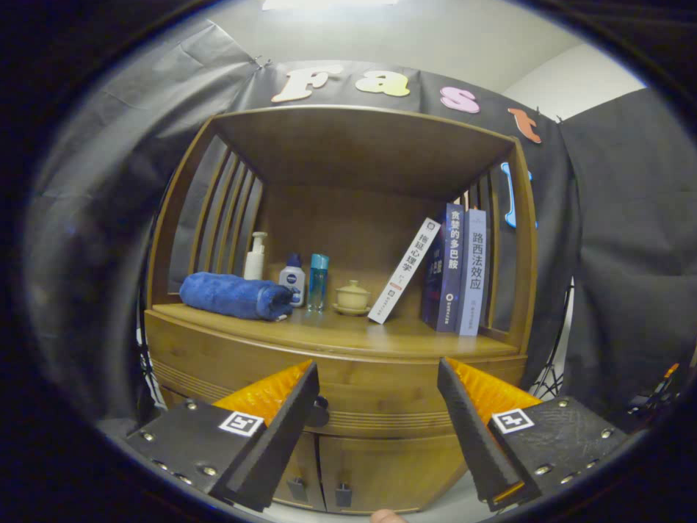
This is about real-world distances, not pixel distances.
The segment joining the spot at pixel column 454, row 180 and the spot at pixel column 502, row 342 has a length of 41.8 cm.
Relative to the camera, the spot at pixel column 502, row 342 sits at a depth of 29.4 cm.
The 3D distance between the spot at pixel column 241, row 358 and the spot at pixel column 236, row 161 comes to 45.4 cm.
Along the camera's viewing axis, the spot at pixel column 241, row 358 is 24.3 cm out.
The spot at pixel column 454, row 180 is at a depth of 49.5 cm.
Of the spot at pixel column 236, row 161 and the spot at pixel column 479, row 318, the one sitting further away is the spot at pixel column 236, row 161.
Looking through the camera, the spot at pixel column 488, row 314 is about 35.7 cm away.
